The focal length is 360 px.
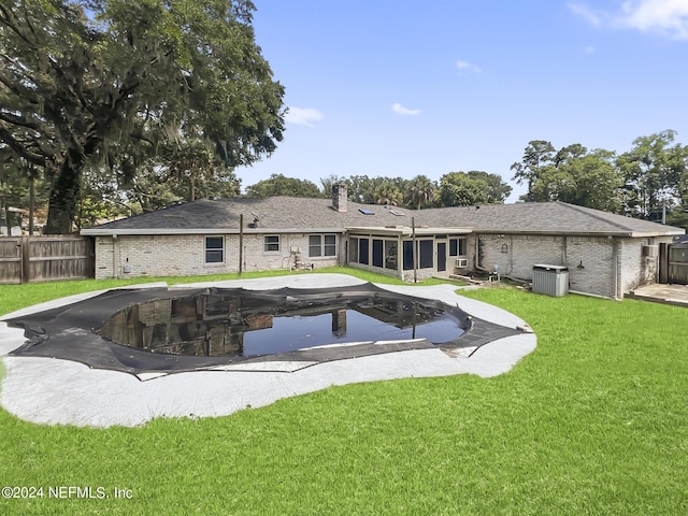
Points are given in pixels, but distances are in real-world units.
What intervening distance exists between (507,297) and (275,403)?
1029cm

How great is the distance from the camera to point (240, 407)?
483cm

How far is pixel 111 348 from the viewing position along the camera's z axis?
23.7ft

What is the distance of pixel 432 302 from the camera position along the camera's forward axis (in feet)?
39.7

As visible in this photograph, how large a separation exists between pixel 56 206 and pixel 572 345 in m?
21.7

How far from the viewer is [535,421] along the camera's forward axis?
14.8 ft

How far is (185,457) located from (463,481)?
110 inches

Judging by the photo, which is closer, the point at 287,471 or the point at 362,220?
the point at 287,471

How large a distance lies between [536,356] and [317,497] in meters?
5.46

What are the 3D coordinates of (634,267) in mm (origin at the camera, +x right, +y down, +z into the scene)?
(10775, 339, 13336)

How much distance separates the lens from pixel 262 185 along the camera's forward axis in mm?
55406

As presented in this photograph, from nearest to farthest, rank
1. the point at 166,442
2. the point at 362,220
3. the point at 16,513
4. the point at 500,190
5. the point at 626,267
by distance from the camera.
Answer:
1. the point at 16,513
2. the point at 166,442
3. the point at 626,267
4. the point at 362,220
5. the point at 500,190

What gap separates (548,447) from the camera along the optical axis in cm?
396

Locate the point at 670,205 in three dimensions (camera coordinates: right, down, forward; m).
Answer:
(35.89, -5.74, 39.59)

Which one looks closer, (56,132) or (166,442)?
(166,442)

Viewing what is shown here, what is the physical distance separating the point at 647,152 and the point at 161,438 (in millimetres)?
55411

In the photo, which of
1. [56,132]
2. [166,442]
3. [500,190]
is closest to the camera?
[166,442]

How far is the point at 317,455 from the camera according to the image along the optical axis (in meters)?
3.81

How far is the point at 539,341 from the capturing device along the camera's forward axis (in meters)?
7.91

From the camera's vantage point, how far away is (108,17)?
41.1 ft

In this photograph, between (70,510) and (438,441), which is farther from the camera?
(438,441)

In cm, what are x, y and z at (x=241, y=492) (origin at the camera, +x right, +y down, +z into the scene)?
(-92, 211, 323)

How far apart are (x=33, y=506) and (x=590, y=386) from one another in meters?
6.91
